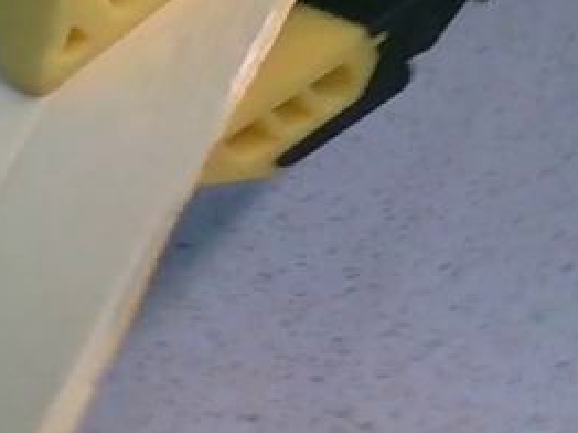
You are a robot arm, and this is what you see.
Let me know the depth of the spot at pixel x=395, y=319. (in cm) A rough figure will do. 31
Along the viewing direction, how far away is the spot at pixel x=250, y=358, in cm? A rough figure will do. 29
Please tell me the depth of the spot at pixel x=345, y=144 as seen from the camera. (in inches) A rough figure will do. 15
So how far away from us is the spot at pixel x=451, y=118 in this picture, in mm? 399
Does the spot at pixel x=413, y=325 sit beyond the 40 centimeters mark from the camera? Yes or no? no
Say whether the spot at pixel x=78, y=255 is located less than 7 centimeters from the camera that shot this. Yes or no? no
